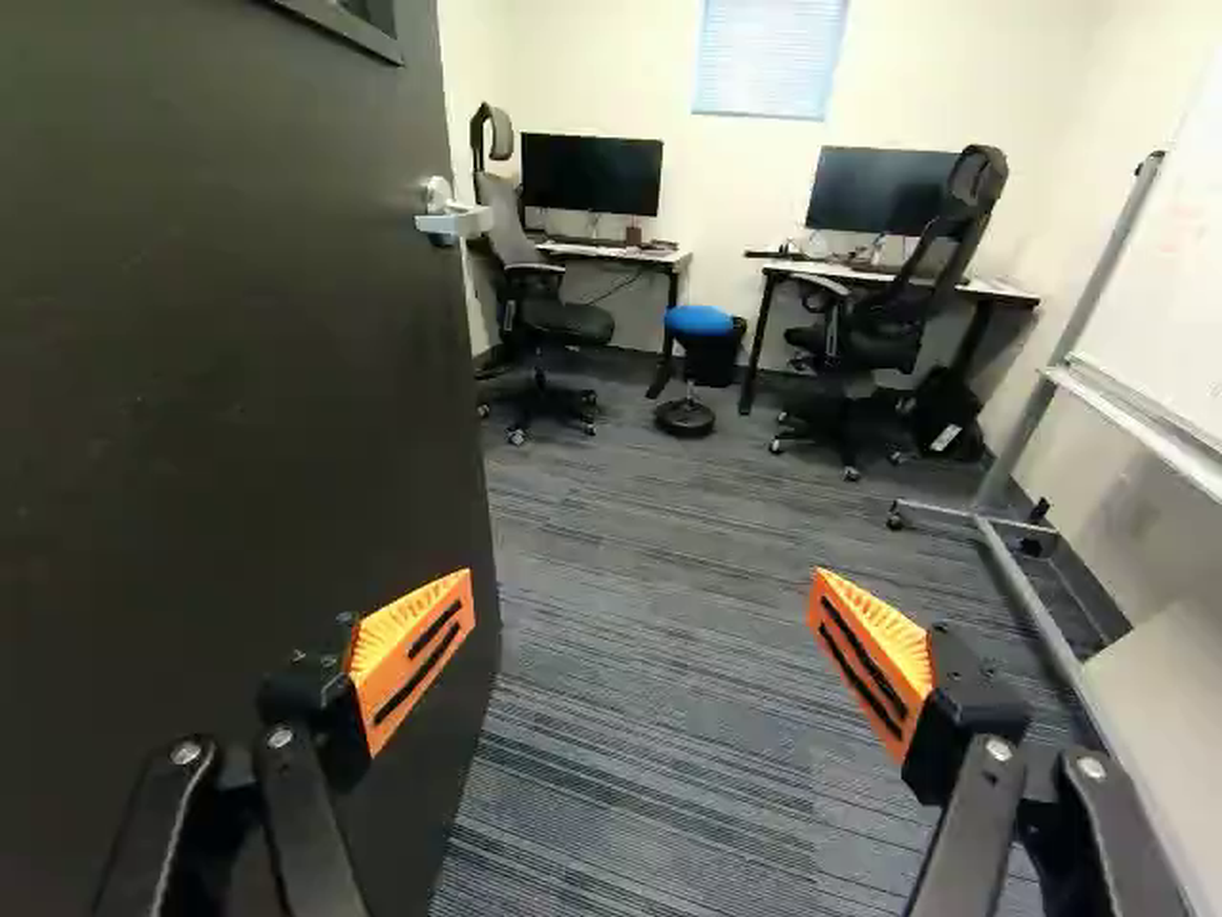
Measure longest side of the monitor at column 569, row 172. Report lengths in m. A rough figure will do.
0.79 meters
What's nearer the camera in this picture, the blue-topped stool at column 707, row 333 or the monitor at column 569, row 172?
the blue-topped stool
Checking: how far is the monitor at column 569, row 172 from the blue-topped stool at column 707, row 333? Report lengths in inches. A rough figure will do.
55 inches
